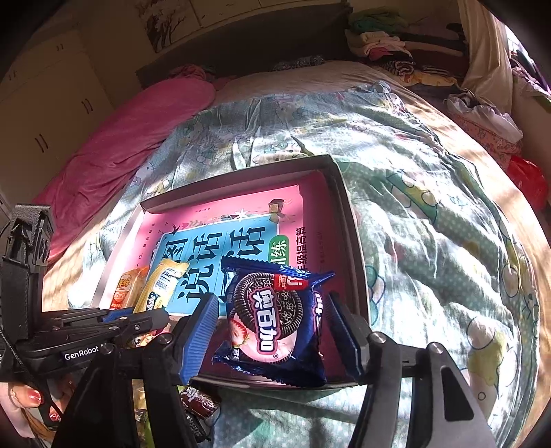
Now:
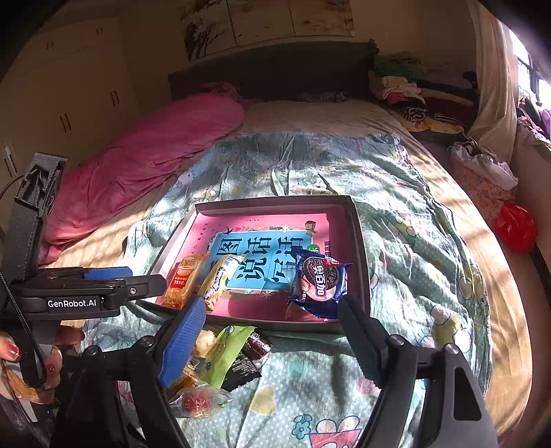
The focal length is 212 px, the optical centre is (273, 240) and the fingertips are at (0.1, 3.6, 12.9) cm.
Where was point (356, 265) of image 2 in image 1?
[348, 262]
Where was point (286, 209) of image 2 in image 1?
[245, 187]
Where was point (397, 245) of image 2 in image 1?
[411, 222]
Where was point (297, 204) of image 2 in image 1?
[259, 177]
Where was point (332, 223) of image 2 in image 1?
[308, 198]
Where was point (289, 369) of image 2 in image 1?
[249, 430]
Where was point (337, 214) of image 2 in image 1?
[315, 183]
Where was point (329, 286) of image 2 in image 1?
[282, 332]
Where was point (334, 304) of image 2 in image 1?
[296, 365]
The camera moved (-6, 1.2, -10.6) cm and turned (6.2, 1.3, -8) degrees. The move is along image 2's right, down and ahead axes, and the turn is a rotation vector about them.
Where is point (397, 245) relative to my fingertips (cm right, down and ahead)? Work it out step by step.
Match in image 1: (411, 222)
Lens distortion: significant, but it mostly cancels in the depth
With the camera's turn undone = (411, 222) rotated by (-6.2, -1.3, 8) degrees = (404, 264)
Parallax in y = 264 − 245 = 19 px
Pixels from centre = 264 − 240 = 24 px
Depth = (focal length × move down − pixels from centre × move ahead) / parallax = (212 × 1.2 − 24 × (-10.6)) / 19 = (254.4 − (-254.4)) / 19 = 508.8 / 19 = 26.8 cm
Right of the camera ≈ 17.9 cm
Down from the camera ≈ 0.6 cm
From the fingertips = (right, down, depth) − fingertips = (17.9, 0.6, 26.8) − (0.1, 3.6, 12.9) = (17.8, -3.0, 13.9) cm
If I closed now, would that point be between the fingertips? no
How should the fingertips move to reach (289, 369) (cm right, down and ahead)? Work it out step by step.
Match in image 1: (249, 430)
Lens distortion: too large to triangulate
Depth by eye ≈ 20.3 cm
Right of the camera ≈ 1.8 cm
Down from the camera ≈ 14.2 cm
From the fingertips = (right, down, depth) − fingertips = (1.8, 14.2, 20.3) − (0.1, 3.6, 12.9) = (1.7, 10.6, 7.4) cm
If I closed now, would that point be between the fingertips? no
